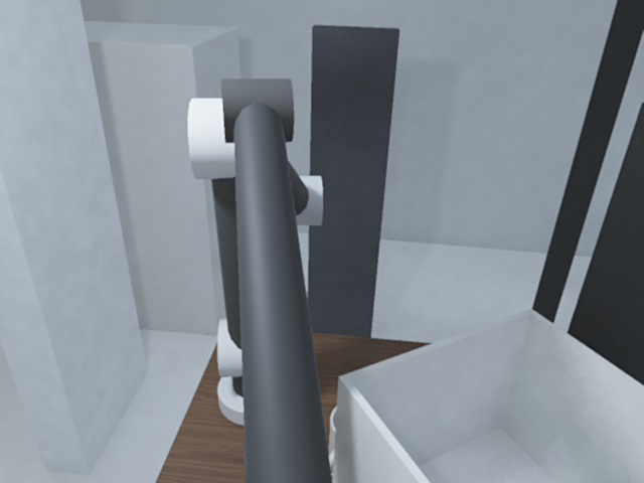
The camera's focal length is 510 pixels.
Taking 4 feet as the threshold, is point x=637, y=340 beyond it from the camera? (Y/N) N
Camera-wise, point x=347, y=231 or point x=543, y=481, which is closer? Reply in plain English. Point x=543, y=481 is the nearer one.
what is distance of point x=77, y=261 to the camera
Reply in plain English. 4.5 feet, roughly.
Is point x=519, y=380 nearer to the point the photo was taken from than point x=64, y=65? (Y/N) Y
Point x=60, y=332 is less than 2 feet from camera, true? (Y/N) N
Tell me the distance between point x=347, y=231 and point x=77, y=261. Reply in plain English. About 2.8 feet apart.
